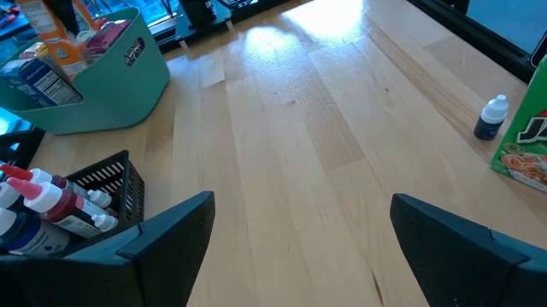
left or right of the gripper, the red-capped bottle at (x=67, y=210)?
Should be left.
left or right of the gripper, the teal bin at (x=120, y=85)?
Should be left.
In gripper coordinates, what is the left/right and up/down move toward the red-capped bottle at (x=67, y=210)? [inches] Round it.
You'd move 9 inches left and 4 inches down.
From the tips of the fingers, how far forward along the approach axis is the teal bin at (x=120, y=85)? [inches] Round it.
Something like 13 inches.
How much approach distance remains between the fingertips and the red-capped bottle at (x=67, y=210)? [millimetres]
The red-capped bottle at (x=67, y=210) is 144 millimetres ahead.
